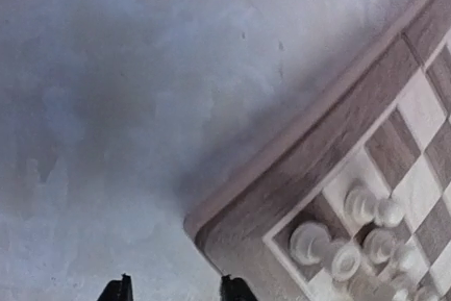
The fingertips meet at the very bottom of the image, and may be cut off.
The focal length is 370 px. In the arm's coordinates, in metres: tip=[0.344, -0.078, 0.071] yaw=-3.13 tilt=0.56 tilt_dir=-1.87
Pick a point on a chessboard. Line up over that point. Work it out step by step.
Chessboard: at (407, 127)
Where the gripper would land: (148, 236)
Error right in the picture ≈ 0.127 m
Error up in the picture ≈ 0.044 m
Picture right, in the arm's axes = (cos(yaw), sin(yaw)) = (cos(-3.13), sin(-3.13)) = (-1.000, -0.012)
Picture up, in the arm's axes = (-sin(yaw), cos(yaw)) = (0.012, -1.000)
Move = error right × picture right + error up × picture up = 0.127 × (-1.000, -0.012) + 0.044 × (0.012, -1.000) = (-0.126, -0.046) m
New position = tip + move = (0.344, -0.078) + (-0.126, -0.046) = (0.218, -0.124) m
Distance to move = √((-0.126)² + (-0.046)²) = 0.134 m
Already lined up (within 0.02 m)? 0.134 ≥ 0.02, so no
